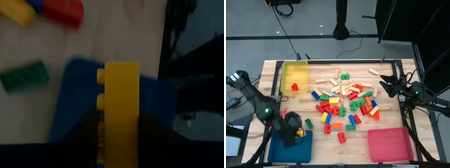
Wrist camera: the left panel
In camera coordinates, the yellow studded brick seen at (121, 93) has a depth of 85 mm.
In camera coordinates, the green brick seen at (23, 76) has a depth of 207 mm.
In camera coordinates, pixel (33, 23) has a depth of 234 mm.
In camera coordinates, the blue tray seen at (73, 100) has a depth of 246 mm.
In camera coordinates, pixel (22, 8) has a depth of 209 mm.
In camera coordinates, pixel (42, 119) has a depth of 237 mm.
